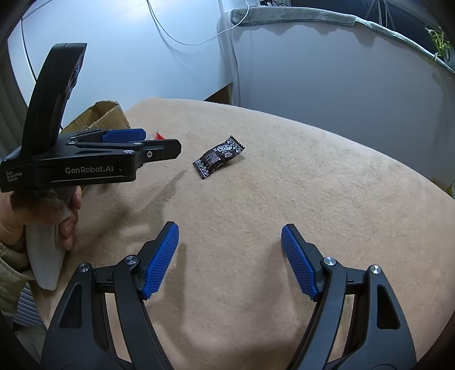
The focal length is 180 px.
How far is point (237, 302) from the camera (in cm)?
9.7
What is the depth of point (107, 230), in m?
0.145
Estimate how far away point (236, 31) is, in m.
0.463
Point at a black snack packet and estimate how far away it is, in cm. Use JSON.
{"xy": [226, 150], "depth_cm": 17.5}
